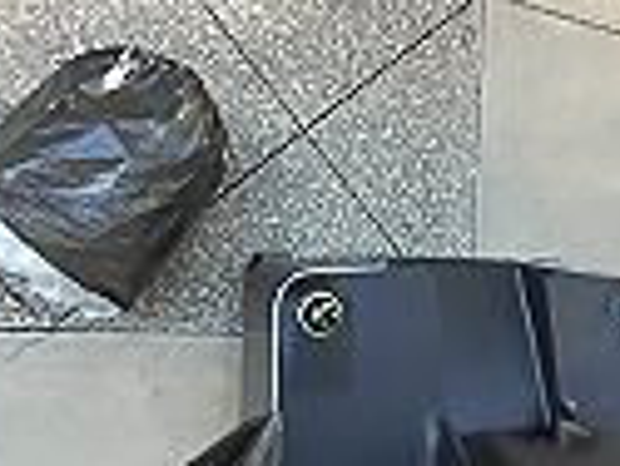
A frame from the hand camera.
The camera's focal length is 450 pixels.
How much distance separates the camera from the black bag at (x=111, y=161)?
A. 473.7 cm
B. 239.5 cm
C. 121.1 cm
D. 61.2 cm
D. 61.2 cm
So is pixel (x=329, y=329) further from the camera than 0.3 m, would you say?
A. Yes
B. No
A. Yes
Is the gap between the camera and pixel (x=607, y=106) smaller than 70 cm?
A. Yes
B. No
B. No
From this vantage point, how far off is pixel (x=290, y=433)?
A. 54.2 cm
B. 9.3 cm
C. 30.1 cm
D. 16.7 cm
A. 54.2 cm
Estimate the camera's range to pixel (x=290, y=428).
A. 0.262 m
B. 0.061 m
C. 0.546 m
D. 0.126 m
C. 0.546 m
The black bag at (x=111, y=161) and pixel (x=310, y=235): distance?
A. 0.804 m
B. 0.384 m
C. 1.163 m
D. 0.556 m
B. 0.384 m
